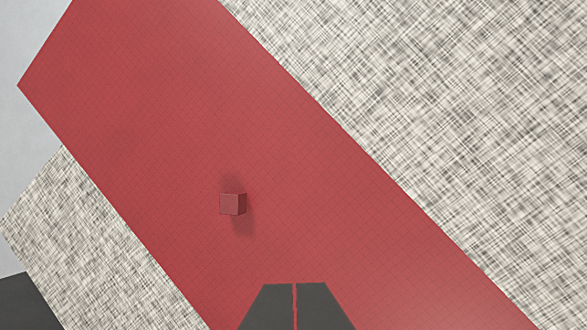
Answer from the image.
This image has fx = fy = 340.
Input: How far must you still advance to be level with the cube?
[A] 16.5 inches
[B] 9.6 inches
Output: [B] 9.6 inches
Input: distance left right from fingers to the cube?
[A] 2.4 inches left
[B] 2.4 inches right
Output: [A] 2.4 inches left
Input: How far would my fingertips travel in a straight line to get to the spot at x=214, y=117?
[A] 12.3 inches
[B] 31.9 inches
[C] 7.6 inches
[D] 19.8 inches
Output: [A] 12.3 inches
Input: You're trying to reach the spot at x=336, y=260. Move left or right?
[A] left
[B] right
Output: [B] right
